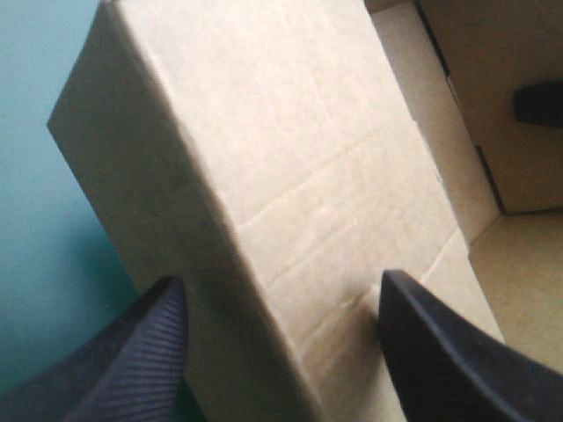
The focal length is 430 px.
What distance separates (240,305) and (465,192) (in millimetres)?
265

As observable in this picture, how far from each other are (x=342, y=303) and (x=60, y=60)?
11.20 inches

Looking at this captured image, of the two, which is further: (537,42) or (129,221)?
(537,42)

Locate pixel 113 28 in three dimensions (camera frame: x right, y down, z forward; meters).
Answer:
(-0.036, -0.035, 0.096)

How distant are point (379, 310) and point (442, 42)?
0.880 feet

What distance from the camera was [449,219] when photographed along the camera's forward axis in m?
0.186

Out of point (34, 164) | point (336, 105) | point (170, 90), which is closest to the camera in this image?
point (170, 90)

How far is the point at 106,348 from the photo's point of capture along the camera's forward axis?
81mm

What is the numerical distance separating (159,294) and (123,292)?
0.639ft

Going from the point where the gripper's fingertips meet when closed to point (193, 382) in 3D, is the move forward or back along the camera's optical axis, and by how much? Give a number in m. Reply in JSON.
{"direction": "forward", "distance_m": 0.055}

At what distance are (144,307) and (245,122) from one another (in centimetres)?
5.0

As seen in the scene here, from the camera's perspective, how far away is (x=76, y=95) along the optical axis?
5.20 inches

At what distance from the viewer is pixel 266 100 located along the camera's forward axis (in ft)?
0.385

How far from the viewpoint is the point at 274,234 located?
0.107 m

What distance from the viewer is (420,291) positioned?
0.101 meters

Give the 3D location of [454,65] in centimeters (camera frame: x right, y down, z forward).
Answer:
(13.1, -9.2, 32.6)

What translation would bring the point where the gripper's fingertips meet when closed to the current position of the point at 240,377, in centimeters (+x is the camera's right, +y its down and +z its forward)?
(-1.3, 2.5, 1.1)

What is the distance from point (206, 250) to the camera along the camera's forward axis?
0.110 m

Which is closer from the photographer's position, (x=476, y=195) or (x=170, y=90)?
(x=170, y=90)

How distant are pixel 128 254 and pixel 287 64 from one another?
9.3 centimetres

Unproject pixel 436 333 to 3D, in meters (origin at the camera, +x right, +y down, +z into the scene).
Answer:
(0.030, 0.028, 0.084)

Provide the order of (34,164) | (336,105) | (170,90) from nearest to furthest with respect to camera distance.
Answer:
1. (170,90)
2. (336,105)
3. (34,164)

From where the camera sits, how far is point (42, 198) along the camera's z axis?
276mm

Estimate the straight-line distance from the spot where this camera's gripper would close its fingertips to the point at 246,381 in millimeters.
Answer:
29

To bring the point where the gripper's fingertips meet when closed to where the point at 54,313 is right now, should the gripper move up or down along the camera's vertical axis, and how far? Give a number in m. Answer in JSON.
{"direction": "down", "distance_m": 0.042}

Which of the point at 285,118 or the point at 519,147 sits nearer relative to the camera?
the point at 285,118

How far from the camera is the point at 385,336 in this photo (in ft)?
0.368
